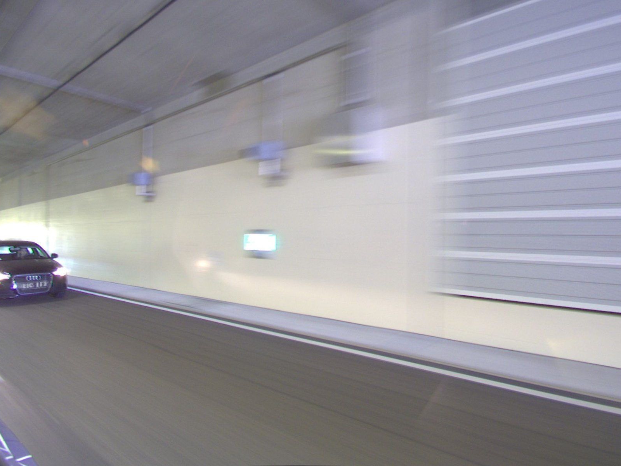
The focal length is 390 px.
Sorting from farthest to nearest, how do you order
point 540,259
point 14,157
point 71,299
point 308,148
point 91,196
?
point 14,157 → point 91,196 → point 71,299 → point 308,148 → point 540,259

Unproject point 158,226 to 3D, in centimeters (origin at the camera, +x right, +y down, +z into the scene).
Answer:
(-409, -18, 1029)

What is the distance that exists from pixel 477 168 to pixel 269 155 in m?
3.63

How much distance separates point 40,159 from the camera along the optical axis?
16.9m

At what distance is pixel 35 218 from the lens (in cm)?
1741

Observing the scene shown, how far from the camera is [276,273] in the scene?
7.45 meters

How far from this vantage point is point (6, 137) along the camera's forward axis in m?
13.5

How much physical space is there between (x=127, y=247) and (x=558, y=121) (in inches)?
432

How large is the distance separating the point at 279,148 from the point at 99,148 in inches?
337

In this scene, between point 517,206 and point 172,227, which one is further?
point 172,227

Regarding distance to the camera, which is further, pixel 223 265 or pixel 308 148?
pixel 223 265

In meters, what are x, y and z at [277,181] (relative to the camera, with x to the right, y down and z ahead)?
(-0.65, -0.97, 7.43)

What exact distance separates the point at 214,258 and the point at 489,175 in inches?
233

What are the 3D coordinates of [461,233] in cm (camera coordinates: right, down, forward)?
(201, 0, 524)

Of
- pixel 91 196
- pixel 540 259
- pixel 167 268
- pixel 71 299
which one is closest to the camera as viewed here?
pixel 540 259

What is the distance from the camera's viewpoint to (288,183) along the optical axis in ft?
23.7

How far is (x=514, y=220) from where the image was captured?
4.83m

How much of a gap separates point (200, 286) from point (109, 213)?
17.8 ft

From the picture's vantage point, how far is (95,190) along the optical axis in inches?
515

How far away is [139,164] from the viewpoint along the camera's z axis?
36.1ft

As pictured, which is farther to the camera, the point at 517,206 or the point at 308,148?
the point at 308,148

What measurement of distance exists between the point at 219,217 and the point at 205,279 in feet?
4.81

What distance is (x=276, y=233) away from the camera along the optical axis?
24.5 feet
